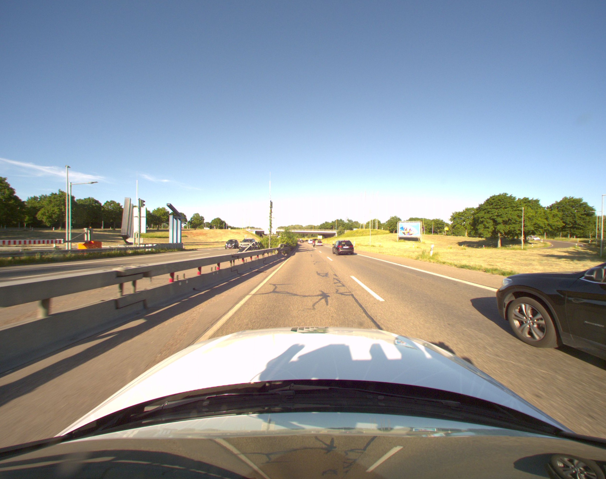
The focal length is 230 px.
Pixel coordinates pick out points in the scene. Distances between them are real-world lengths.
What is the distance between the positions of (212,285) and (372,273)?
259 inches

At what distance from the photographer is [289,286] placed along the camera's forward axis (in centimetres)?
764

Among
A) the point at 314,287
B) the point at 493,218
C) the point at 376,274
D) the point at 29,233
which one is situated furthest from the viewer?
the point at 29,233

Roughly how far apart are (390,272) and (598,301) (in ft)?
26.2

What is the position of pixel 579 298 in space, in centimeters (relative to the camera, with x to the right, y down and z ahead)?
(319, 68, 261)

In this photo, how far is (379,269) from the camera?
11.5 meters

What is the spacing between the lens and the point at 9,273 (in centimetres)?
956

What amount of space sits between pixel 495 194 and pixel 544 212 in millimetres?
14544

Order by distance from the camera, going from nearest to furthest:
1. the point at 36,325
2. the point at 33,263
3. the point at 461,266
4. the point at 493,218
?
the point at 36,325
the point at 461,266
the point at 33,263
the point at 493,218

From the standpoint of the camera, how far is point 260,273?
1070 centimetres

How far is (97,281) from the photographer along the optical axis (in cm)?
383

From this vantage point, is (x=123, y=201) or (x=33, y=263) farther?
(x=123, y=201)

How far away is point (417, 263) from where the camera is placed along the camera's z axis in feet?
45.3

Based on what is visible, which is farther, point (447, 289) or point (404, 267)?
point (404, 267)

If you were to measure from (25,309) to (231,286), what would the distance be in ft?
14.0

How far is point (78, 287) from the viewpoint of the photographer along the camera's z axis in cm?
354

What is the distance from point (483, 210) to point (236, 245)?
6201cm

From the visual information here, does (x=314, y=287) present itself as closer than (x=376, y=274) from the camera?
Yes

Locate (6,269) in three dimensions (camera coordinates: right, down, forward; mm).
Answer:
(-14393, 1418, 11444)

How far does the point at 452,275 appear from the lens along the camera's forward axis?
30.1 ft

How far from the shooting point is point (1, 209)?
3182 cm

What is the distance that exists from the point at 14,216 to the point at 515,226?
434ft

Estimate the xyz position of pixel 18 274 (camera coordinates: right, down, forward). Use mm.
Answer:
(-11339, 1361, 9383)
